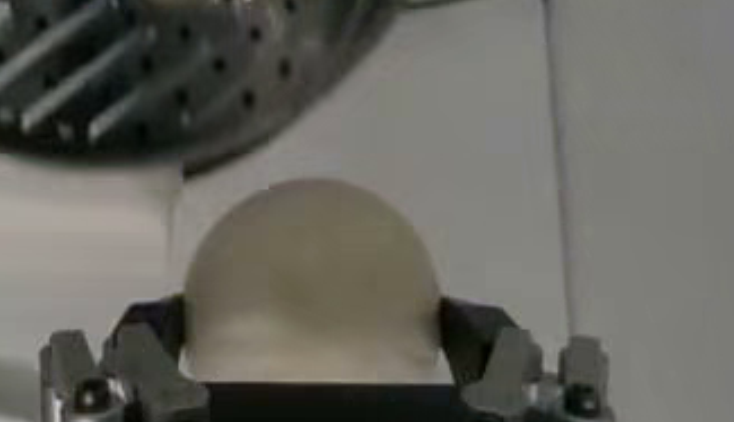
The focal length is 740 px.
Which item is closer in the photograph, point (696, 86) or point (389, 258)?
point (389, 258)

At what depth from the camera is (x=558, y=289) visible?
1.875 ft

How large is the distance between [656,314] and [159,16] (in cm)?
35.6

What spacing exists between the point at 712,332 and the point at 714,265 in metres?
0.038

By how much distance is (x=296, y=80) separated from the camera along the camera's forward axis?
365 millimetres

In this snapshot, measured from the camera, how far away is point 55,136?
1.069 ft

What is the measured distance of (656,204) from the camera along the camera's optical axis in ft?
1.614

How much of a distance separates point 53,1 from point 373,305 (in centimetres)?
22.4

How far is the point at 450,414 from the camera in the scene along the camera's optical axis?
0.163 m

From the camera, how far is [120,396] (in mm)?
153

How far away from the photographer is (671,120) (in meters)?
0.476

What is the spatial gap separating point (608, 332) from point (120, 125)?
0.368 meters

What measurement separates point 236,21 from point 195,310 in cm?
18.4

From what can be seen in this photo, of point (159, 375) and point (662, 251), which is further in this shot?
point (662, 251)

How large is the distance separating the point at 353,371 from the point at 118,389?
3.00 inches

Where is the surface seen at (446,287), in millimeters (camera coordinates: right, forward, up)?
(54, 543, -53)

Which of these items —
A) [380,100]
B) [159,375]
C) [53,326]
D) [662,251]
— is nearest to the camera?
[159,375]

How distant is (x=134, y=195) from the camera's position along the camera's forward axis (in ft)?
0.927

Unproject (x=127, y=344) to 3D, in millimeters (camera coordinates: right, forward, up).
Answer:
(-58, 175, -32)

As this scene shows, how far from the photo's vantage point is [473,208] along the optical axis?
555 mm

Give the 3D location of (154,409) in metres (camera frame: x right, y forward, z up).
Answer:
(-0.042, 0.147, -0.039)

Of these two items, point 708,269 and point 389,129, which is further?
point 389,129

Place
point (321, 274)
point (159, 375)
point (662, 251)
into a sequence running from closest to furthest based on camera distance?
point (159, 375), point (321, 274), point (662, 251)
